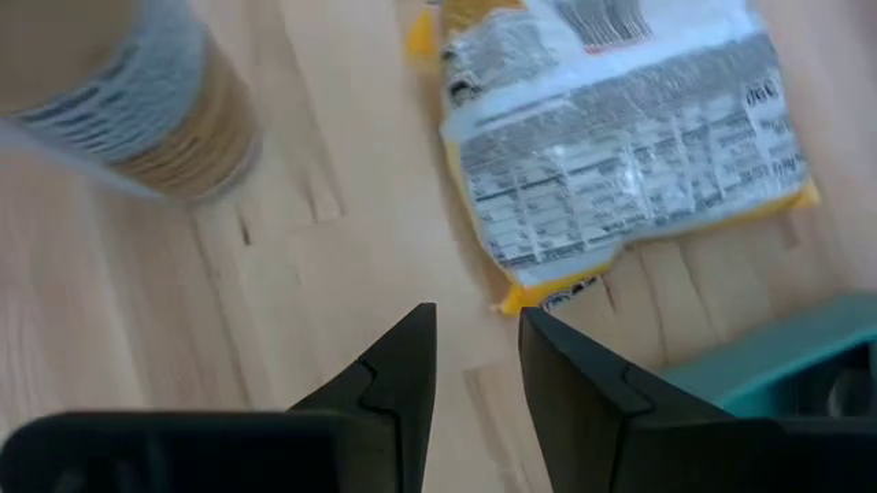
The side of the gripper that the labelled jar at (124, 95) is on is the left.
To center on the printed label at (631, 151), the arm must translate right.
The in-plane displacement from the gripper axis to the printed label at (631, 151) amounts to 48 millimetres to the right and 36 millimetres up.
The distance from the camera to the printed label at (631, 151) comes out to 135 millimetres.
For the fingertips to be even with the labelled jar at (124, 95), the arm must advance 5 millimetres.
